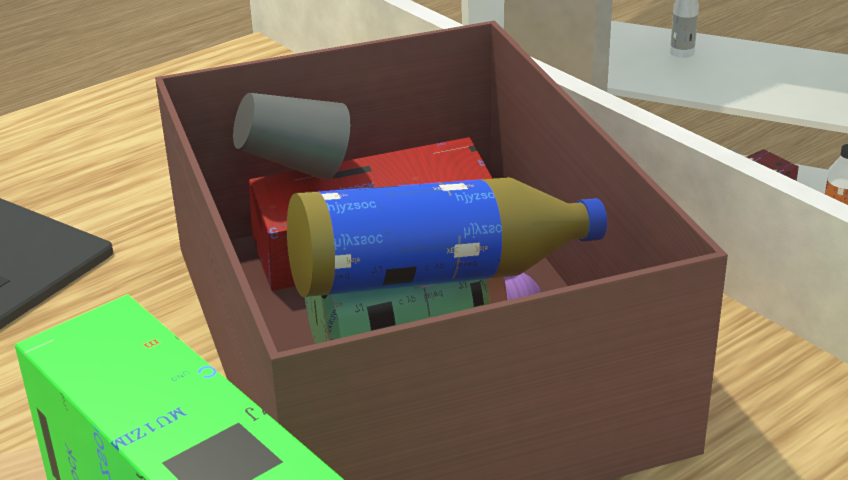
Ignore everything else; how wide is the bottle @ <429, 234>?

approximately 2.7 inches

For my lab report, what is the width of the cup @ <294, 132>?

approximately 2.2 inches

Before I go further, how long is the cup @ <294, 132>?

approximately 3.7 inches

